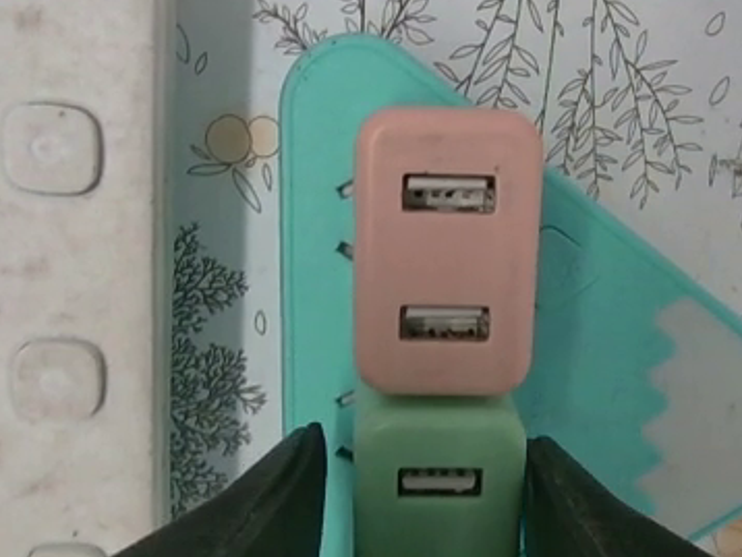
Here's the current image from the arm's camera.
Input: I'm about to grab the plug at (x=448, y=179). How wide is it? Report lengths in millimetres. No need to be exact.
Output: about 25 mm
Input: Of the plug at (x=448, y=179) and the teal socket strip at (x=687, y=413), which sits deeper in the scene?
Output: the teal socket strip
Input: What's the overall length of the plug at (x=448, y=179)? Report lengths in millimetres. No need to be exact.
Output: about 39 mm
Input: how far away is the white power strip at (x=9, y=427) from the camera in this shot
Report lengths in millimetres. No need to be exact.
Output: about 151 mm
